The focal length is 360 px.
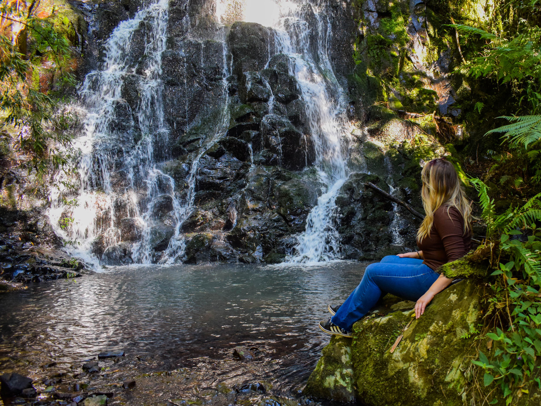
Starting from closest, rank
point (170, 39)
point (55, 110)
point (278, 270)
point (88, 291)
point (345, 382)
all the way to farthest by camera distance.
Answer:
point (345, 382) → point (88, 291) → point (278, 270) → point (55, 110) → point (170, 39)

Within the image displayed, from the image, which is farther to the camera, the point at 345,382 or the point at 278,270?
the point at 278,270

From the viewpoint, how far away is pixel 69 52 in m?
6.10

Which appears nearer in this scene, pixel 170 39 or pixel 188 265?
pixel 188 265

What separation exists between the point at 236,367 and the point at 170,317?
2.16m

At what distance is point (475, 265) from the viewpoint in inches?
91.1

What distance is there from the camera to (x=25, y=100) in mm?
6158

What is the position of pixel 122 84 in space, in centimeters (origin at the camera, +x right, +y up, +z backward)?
(-638, 510, -1538)

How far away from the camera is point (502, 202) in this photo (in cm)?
900

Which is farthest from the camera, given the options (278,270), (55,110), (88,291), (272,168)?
(272,168)

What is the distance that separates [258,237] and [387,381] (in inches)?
363

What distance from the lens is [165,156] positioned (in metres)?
15.1

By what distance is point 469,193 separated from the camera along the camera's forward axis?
39.7 feet

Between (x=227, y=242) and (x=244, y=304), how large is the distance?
5.94m

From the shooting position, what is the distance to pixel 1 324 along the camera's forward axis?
16.6 ft

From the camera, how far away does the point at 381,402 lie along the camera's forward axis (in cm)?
253

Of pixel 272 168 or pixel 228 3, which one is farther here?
pixel 228 3

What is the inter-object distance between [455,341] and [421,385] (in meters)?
0.37

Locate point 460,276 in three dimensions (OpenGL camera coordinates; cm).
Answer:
(131, -51, -244)

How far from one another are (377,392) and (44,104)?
20.9ft

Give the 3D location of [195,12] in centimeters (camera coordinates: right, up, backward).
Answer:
(-385, 978, -1838)

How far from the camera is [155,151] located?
49.0ft

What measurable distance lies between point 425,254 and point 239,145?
12038 mm
